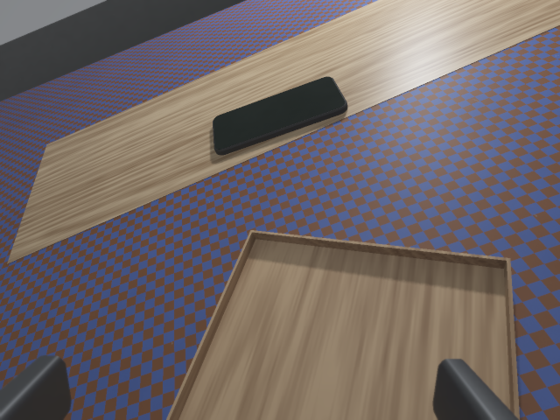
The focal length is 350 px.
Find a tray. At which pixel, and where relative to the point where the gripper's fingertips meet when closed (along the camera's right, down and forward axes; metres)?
(348, 332), offset (0.050, 0.036, 0.138)

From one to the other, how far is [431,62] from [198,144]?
0.277 meters

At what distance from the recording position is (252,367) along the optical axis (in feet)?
0.737

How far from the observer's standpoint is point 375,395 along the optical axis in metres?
0.195

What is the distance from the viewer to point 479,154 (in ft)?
0.939

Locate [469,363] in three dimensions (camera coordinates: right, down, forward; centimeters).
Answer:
(10.4, 8.4, 19.2)

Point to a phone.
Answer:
[277, 115]

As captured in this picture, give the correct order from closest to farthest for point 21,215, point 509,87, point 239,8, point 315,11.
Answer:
point 509,87 < point 21,215 < point 315,11 < point 239,8

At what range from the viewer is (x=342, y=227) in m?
0.278

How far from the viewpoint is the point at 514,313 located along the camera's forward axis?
0.205 metres

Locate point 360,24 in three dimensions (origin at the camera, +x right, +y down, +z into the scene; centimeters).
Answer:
(11.3, -26.0, 49.1)

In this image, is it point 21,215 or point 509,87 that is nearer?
point 509,87

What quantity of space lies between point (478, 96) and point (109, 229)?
38.3 cm

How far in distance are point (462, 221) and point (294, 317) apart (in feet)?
0.451

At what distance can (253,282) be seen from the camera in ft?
0.873

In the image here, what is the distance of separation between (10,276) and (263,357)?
295 millimetres

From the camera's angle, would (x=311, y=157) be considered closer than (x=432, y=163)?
No

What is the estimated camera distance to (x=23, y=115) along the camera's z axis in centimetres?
64.0

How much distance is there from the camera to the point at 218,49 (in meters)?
0.580
